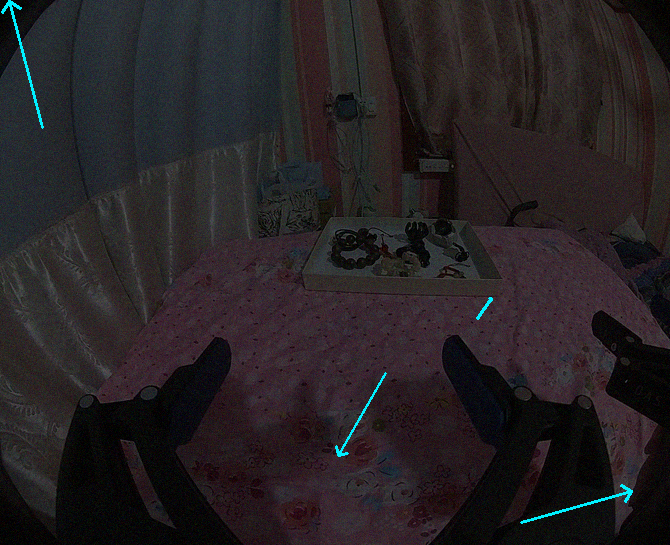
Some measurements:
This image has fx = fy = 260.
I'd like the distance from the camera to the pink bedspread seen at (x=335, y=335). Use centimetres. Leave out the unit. 33.8
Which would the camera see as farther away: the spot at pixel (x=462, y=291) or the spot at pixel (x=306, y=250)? spot at pixel (x=306, y=250)
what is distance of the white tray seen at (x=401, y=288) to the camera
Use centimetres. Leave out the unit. 39.1
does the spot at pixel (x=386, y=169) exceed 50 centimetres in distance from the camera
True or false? true
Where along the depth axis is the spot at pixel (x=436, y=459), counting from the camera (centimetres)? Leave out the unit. 17.9
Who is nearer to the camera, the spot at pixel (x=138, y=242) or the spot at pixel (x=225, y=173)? spot at pixel (x=138, y=242)
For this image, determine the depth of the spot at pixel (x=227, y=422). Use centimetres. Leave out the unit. 22.8
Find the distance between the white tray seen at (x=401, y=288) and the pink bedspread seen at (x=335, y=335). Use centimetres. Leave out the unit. 13.0
